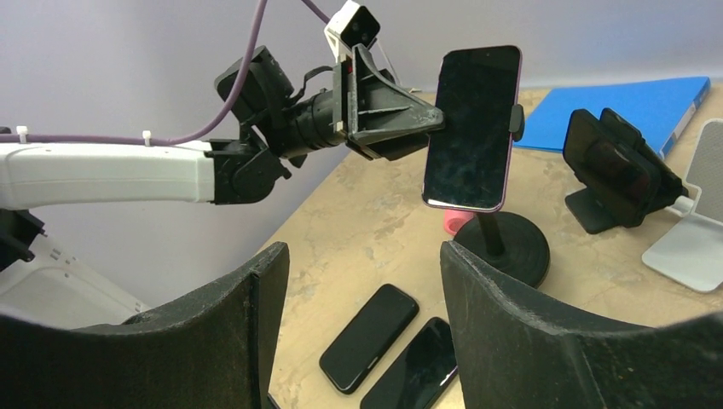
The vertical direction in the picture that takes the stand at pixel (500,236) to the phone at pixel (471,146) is up.
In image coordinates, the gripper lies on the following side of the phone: left.
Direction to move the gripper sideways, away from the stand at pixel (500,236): left.
